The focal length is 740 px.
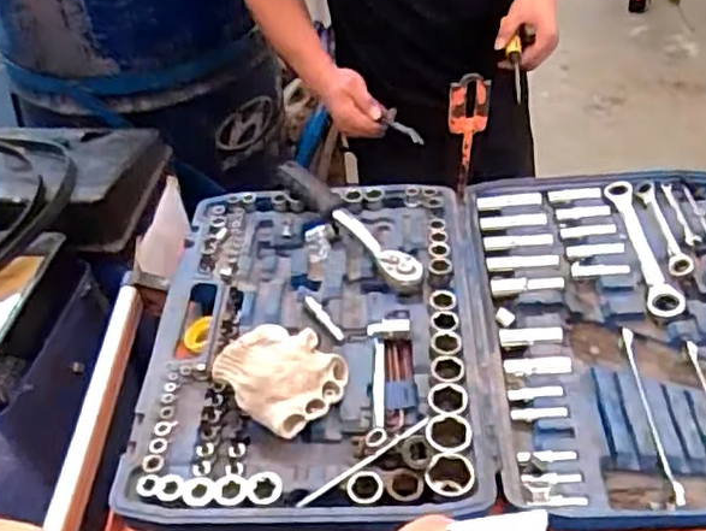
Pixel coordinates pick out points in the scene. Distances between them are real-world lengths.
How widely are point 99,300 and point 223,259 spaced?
37.4 centimetres

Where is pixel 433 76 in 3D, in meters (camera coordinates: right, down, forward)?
(0.142, -0.331, 1.303)

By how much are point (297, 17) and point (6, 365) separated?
692mm

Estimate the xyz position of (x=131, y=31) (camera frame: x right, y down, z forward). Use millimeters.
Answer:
(-410, -433, 1403)

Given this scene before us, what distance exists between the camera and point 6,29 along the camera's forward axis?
1458mm

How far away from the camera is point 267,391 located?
26.84 inches

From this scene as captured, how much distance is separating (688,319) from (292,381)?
1.327 feet

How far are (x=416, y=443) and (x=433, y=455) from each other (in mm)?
18

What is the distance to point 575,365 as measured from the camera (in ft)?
2.409

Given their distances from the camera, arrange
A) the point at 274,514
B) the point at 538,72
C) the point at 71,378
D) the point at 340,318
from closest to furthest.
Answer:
the point at 274,514 → the point at 340,318 → the point at 71,378 → the point at 538,72

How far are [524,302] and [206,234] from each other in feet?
1.320

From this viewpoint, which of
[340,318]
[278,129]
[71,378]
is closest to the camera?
[340,318]

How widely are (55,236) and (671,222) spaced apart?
859 mm

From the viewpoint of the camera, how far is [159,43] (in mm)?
1436

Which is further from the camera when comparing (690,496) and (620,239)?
(620,239)

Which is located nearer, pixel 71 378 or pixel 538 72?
pixel 71 378

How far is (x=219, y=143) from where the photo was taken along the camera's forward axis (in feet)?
5.245

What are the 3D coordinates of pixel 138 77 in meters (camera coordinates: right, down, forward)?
(-0.418, -0.367, 1.478)

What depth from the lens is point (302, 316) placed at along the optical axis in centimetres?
83.0

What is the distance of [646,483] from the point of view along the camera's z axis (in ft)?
2.128

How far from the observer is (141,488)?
64.8 cm

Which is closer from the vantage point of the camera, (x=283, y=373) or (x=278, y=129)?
(x=283, y=373)

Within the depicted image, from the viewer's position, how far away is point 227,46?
4.888ft
